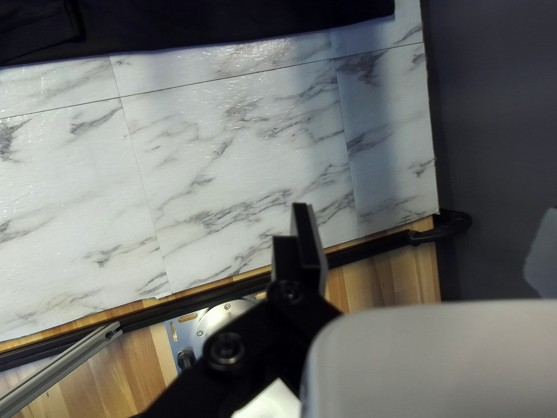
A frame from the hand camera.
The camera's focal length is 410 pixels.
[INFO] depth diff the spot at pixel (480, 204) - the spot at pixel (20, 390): 260 mm
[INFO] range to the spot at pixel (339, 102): 611 mm
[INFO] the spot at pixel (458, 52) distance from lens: 629 mm
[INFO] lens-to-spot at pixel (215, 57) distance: 539 mm
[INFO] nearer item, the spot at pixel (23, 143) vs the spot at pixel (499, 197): the spot at pixel (23, 143)
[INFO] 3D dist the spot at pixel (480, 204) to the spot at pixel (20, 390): 680 mm
